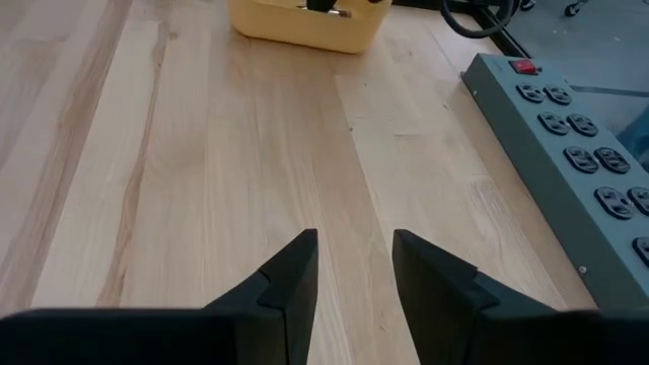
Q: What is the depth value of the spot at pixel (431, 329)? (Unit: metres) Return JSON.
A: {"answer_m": 0.077}
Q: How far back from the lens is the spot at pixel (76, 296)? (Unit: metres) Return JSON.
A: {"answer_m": 0.197}
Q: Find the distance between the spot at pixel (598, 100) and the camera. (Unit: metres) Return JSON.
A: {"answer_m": 2.243}
